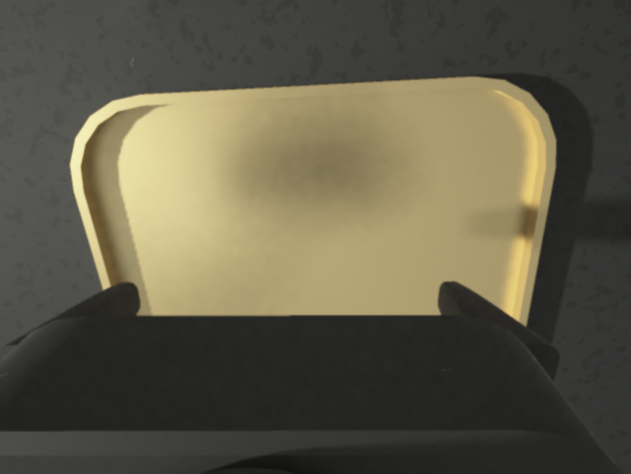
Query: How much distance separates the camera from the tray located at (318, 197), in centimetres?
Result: 20.3 cm
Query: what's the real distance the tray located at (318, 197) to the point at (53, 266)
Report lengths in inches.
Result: 6.1 in
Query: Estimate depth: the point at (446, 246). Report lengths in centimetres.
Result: 21.3 cm
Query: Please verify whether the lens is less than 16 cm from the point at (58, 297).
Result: No
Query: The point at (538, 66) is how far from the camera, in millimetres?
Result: 181 mm
